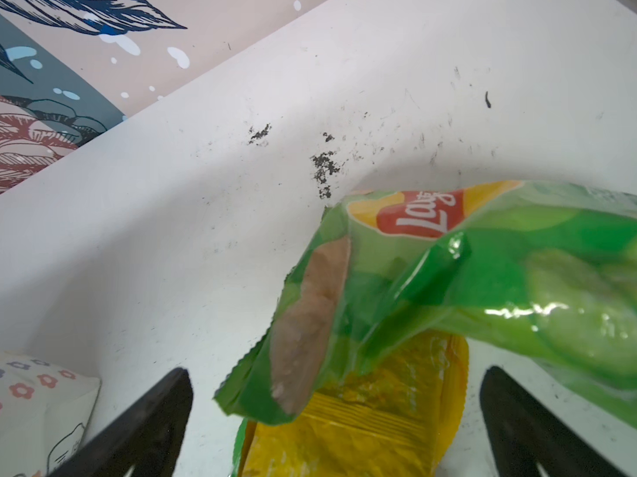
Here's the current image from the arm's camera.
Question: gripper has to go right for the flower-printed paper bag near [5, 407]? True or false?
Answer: false

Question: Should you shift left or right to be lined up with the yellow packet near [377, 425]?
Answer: right

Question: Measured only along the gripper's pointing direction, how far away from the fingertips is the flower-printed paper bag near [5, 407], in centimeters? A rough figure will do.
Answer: 6 cm

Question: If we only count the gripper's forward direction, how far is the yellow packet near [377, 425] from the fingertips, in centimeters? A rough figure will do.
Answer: 2 cm

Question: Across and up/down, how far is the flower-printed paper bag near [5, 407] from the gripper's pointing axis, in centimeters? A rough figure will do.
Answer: left: 23 cm, down: 11 cm

